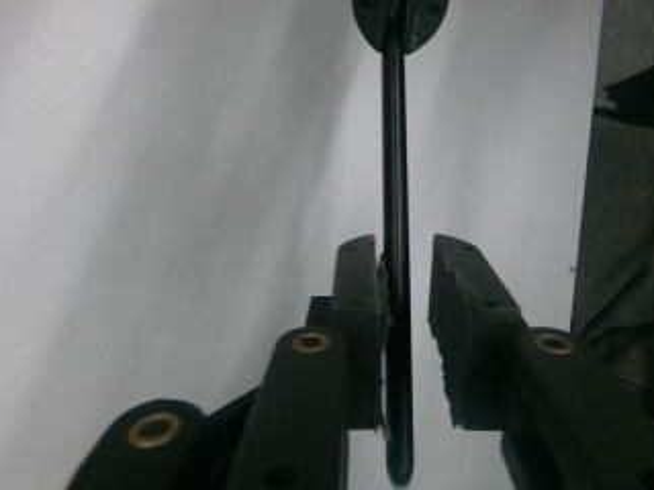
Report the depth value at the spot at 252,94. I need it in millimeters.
Roughly 189 mm.
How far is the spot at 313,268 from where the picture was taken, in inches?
Looks like 6.5 in.
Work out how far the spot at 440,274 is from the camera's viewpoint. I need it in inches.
About 3.9 in from the camera.
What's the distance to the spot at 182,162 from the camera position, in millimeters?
180 mm from the camera.
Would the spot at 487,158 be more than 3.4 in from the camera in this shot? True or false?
true
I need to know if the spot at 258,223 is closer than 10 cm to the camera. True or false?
false
